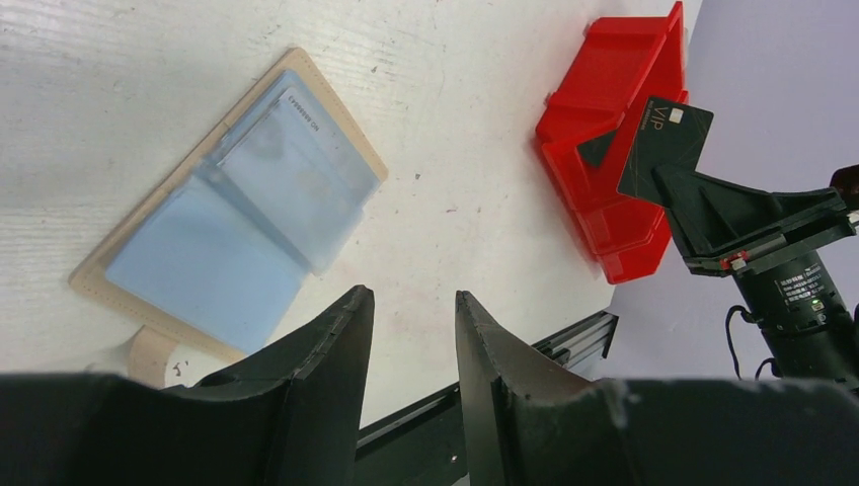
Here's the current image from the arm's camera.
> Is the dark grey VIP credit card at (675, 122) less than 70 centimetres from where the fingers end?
Yes
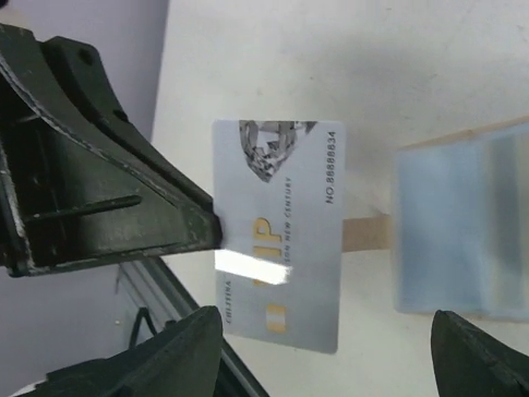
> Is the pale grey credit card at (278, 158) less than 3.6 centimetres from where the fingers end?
No
